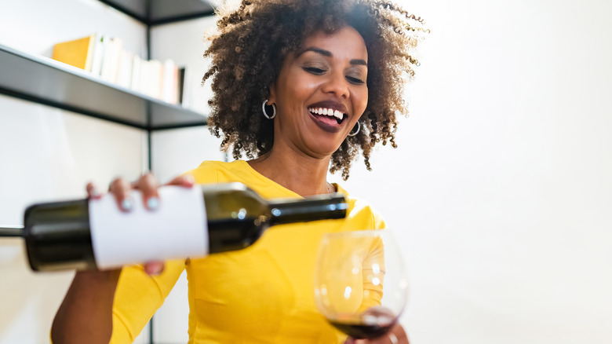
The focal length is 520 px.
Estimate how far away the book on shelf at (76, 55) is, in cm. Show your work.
Edges: (52, 53), (92, 53)
Real span ≈ 17.7 cm
Span in the image = 92 - 52 = 40 px
Distance = focal length · real span / span in the image = 520 · 17.7 / 40 = 230.1 cm
